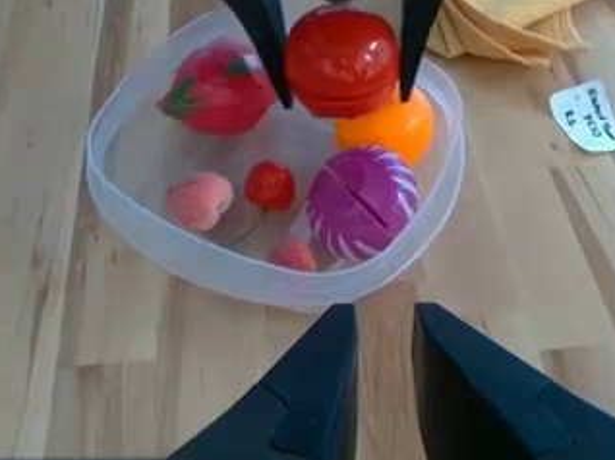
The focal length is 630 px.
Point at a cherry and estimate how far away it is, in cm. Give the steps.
Location: (269, 184)
Edge pixels: (244, 186), (294, 186)
Span in pixels = 294 − 244 = 50 px
Physical span ≈ 2.6 cm
Depth = focal length × physical span ÷ span in pixels = 630 × 2.6 ÷ 50 = 32.8 cm
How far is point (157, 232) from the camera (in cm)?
30.4
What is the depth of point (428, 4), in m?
0.296
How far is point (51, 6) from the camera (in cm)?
43.1
